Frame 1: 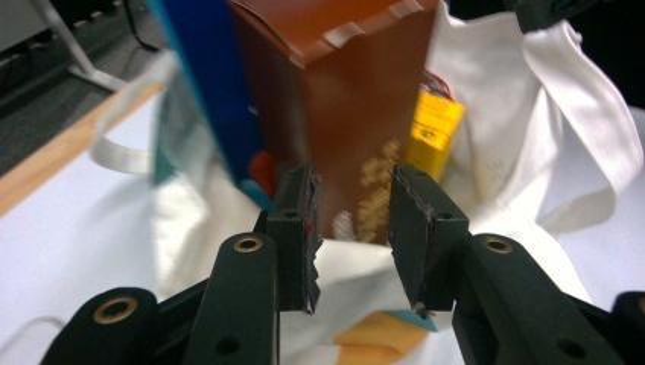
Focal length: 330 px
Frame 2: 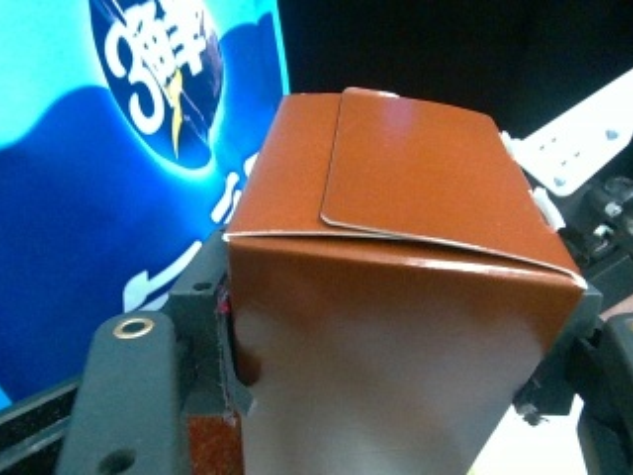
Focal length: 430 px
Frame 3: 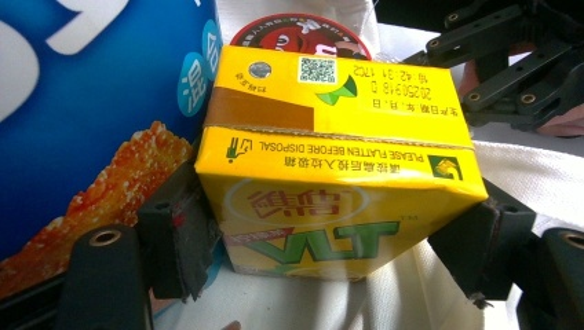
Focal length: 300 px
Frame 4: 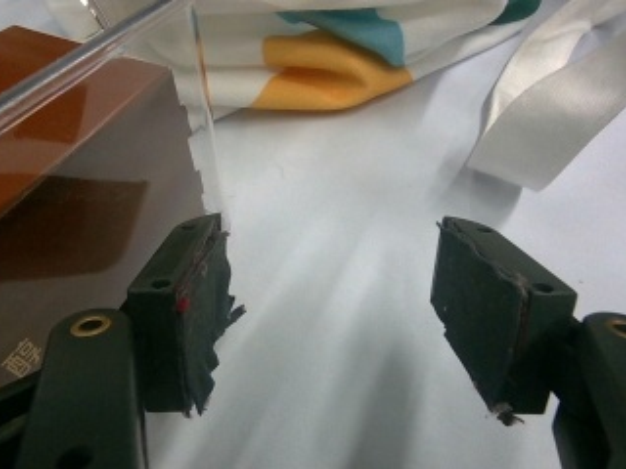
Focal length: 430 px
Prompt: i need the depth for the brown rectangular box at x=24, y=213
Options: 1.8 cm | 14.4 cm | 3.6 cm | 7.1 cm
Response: 7.1 cm

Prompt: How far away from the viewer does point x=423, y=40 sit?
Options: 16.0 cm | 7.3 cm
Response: 16.0 cm

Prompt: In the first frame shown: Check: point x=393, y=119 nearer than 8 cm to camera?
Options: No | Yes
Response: No

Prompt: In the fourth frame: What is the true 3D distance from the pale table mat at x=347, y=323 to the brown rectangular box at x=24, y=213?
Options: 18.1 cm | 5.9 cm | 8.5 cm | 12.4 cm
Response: 8.5 cm

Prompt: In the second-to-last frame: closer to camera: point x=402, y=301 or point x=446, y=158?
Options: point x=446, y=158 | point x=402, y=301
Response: point x=446, y=158

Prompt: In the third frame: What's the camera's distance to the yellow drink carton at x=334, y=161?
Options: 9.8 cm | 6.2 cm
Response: 6.2 cm

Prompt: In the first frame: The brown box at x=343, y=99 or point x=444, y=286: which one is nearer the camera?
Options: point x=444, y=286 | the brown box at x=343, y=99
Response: point x=444, y=286

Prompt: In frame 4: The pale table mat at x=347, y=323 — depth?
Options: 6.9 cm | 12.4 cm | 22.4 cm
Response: 12.4 cm

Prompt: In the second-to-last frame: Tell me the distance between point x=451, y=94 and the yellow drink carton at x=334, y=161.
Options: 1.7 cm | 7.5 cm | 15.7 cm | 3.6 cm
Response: 3.6 cm

